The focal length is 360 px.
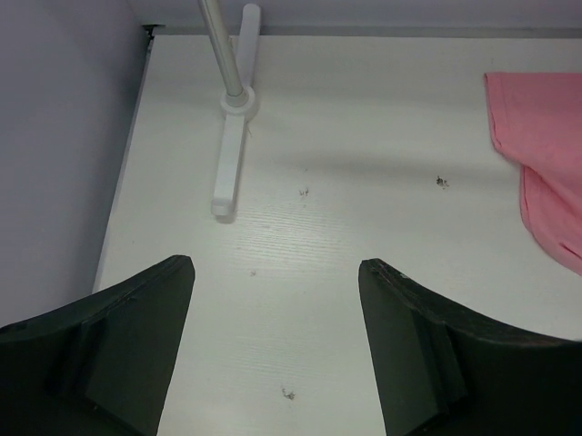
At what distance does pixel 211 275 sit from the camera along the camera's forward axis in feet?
1.628

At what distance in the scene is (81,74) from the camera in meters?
0.496

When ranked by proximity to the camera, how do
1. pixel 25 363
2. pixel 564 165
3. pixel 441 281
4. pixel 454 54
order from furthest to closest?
pixel 454 54, pixel 564 165, pixel 441 281, pixel 25 363

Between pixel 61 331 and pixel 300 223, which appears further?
pixel 300 223

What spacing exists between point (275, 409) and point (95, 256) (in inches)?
13.71

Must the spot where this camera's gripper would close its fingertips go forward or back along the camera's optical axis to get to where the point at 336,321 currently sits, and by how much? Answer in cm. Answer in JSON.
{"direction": "forward", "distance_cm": 31.7}

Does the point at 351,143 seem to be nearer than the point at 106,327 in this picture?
No

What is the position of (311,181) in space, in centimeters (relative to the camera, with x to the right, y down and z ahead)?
(3.5, -6.2, 52.5)

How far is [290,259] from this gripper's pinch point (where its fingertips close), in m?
0.347

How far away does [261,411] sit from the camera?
44.2 cm

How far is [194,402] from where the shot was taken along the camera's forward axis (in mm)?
450

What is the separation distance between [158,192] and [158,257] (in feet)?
0.334

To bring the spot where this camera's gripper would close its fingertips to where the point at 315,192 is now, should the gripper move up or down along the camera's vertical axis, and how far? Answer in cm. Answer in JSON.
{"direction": "up", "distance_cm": 6.3}

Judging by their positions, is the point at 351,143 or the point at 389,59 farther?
the point at 389,59

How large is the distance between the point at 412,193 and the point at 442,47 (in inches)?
10.44

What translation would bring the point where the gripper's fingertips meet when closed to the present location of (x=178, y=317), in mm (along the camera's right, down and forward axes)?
(-35, 18, -16)

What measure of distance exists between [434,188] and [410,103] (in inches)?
5.71

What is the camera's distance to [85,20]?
49.9 cm

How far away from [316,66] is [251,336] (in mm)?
434

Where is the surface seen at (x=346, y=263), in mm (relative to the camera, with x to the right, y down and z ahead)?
(81, 55, 487)

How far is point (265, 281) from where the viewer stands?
48.8 cm

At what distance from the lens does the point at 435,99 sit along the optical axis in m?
0.549

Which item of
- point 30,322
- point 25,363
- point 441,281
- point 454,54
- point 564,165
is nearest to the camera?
point 25,363

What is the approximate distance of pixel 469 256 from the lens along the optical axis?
476 millimetres

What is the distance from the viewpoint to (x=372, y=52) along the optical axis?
0.583m

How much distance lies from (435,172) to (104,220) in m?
0.507

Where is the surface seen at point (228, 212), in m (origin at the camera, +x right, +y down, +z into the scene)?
(-0.082, -0.016, 0.497)
